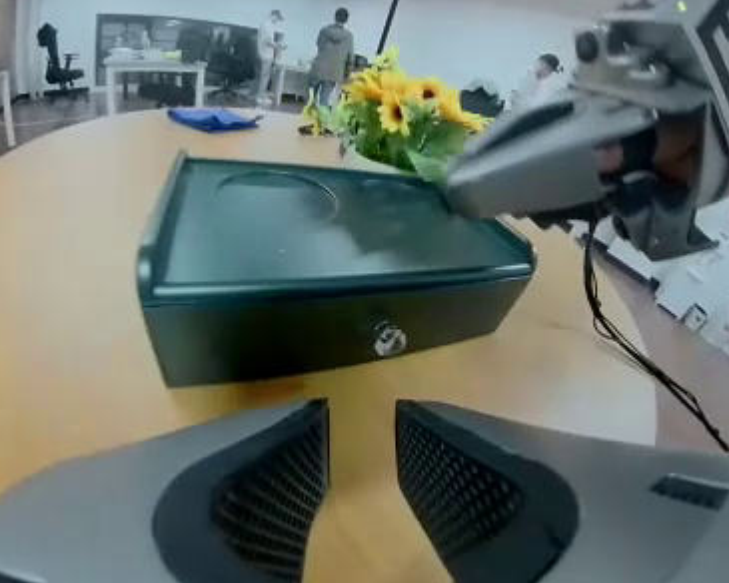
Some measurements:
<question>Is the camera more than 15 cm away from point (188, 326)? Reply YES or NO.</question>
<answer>NO</answer>
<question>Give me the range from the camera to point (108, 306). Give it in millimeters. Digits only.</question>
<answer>161</answer>
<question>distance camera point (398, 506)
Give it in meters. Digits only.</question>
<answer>0.130</answer>
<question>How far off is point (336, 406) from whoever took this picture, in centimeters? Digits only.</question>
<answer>16.1</answer>
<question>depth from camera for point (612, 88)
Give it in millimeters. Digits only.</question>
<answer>103</answer>
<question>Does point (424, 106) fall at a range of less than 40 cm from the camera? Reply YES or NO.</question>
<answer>YES</answer>
